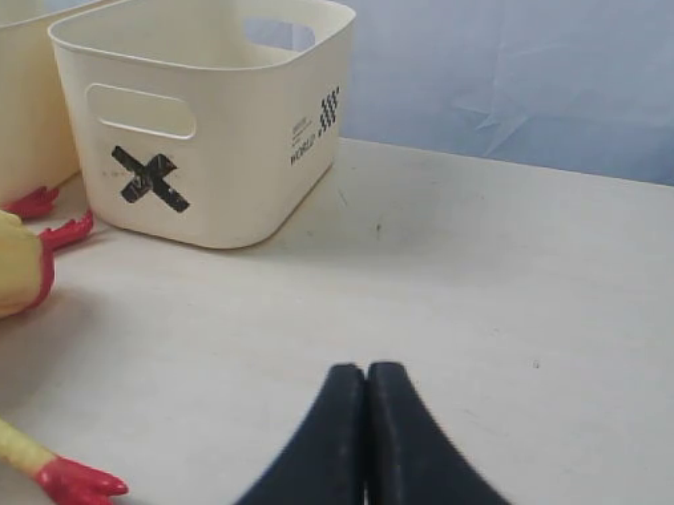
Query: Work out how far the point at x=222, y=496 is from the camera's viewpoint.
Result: 32.0 cm
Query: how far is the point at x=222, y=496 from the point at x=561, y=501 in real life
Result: 16.6 cm
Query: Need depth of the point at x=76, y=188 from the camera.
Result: 56.8 cm
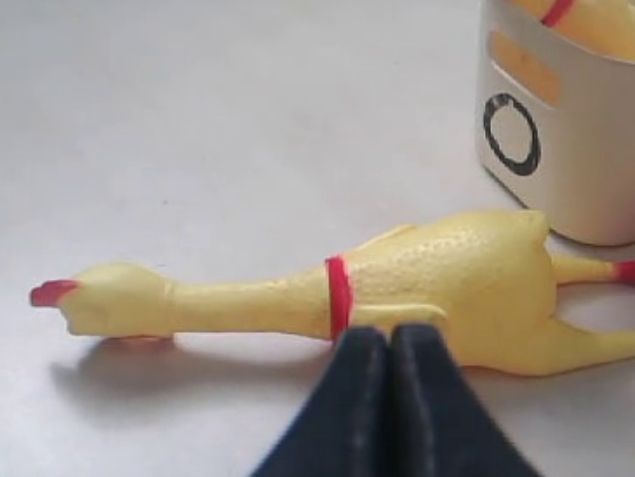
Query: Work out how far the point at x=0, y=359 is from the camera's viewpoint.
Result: 49.2 cm
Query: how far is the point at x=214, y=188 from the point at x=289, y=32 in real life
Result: 24.6 cm
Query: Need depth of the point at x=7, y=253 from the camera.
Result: 55.9 cm
